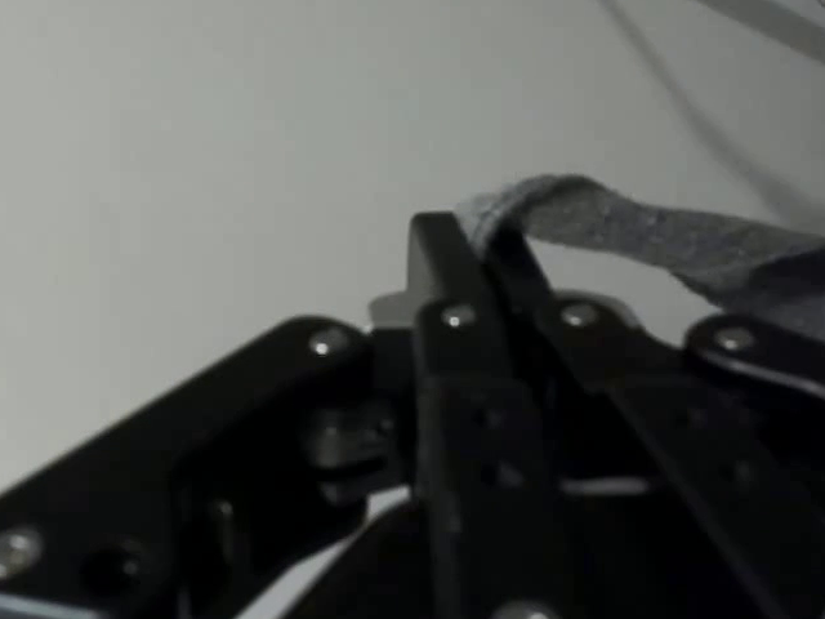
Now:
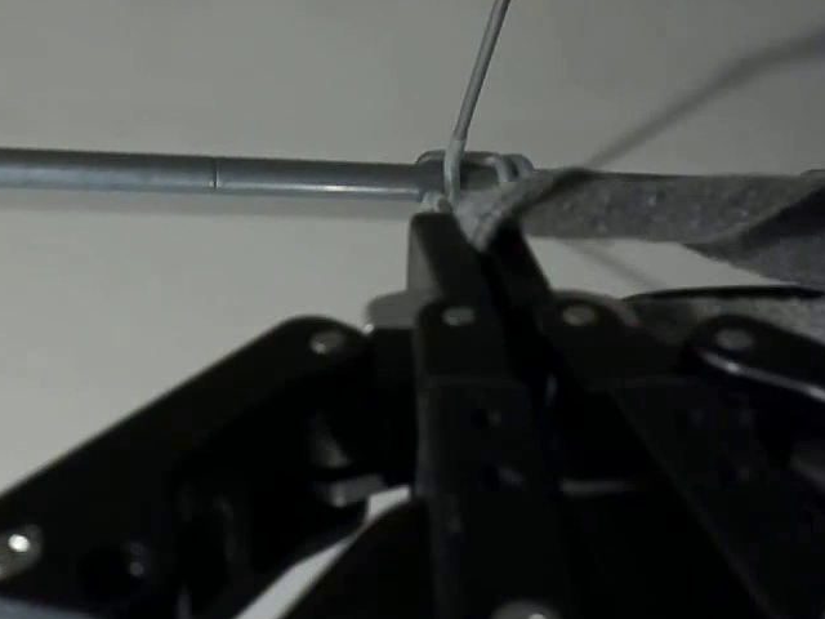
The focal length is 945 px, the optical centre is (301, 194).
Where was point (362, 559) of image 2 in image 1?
on the gripper
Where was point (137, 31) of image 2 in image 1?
out of view
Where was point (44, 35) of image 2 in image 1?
out of view
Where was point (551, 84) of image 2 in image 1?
out of view
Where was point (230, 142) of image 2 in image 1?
out of view
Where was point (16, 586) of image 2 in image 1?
on the gripper
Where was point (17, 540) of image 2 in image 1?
on the gripper
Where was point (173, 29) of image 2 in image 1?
out of view
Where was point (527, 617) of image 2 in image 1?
on the gripper
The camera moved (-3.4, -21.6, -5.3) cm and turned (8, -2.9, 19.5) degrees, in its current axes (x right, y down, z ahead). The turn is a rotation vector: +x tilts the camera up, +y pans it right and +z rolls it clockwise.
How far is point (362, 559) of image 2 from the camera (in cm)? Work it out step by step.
Match in image 1: it moves with the camera, so can't triangulate
Estimated depth ≈ 8.9 cm
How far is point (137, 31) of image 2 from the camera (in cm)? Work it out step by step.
Match in image 1: out of view, so can't triangulate
Estimated depth ≈ 84.8 cm
